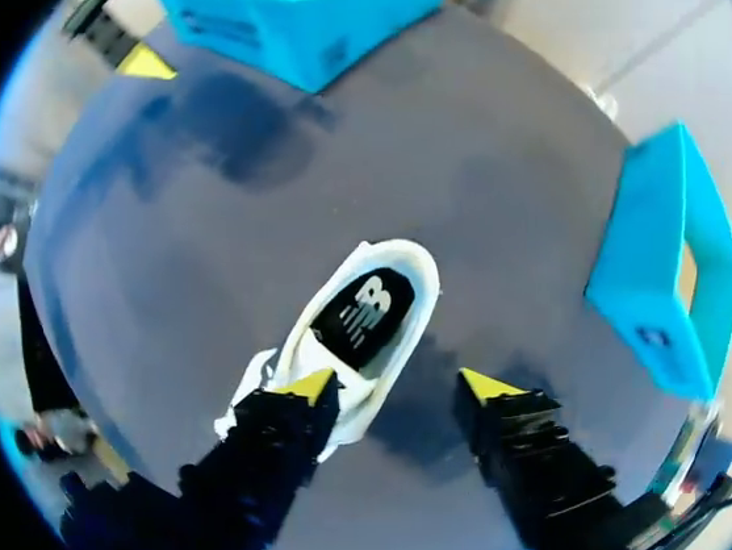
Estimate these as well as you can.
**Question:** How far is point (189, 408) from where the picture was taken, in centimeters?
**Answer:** Point (189, 408) has a depth from the camera of 25.6 cm.

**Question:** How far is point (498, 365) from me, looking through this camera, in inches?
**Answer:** The camera sees point (498, 365) at a depth of 10.4 in.

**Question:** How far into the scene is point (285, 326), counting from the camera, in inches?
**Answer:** From the lens, point (285, 326) is about 10.4 in away.

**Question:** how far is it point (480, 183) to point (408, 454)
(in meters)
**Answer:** The Euclidean distance from point (480, 183) to point (408, 454) measures 0.311 m.

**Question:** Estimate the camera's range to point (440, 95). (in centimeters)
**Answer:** Point (440, 95) sits 27.7 cm from the camera.

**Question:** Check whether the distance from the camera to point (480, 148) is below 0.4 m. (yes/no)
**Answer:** yes

